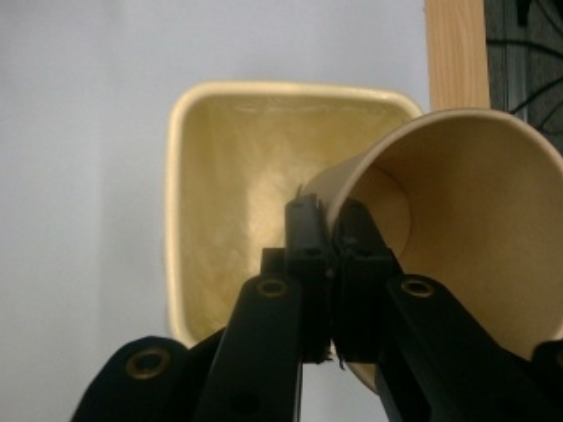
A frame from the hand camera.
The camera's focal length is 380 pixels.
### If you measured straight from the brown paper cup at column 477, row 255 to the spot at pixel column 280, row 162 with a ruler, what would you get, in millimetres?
approximately 215 millimetres

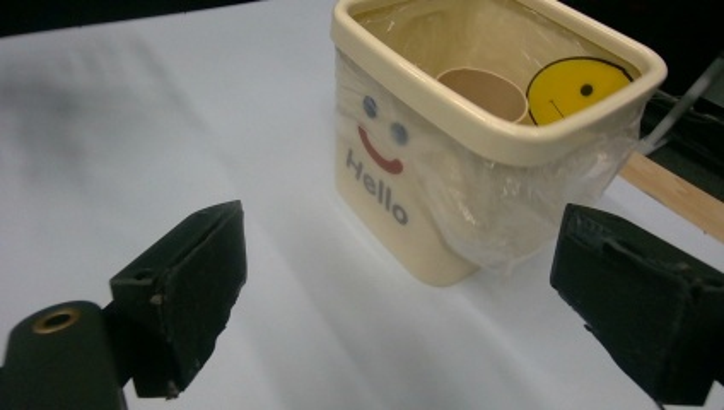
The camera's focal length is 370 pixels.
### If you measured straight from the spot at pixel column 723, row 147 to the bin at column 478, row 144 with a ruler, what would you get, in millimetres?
approximately 1914 millimetres

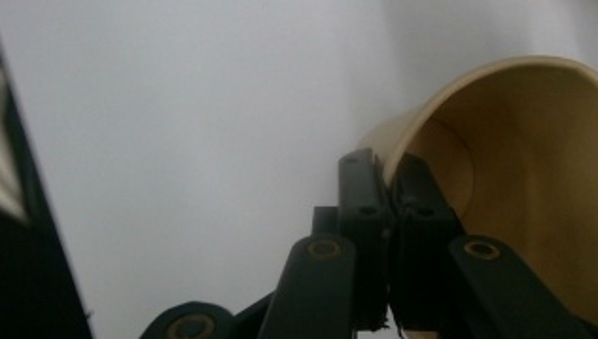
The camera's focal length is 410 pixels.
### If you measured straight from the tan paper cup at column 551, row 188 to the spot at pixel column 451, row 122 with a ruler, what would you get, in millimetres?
approximately 60 millimetres

